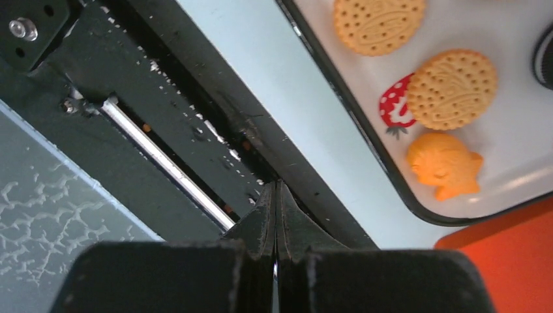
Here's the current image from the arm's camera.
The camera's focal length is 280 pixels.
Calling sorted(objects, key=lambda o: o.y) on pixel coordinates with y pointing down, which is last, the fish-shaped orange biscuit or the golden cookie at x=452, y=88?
the fish-shaped orange biscuit

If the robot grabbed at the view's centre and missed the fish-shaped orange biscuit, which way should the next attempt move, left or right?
right

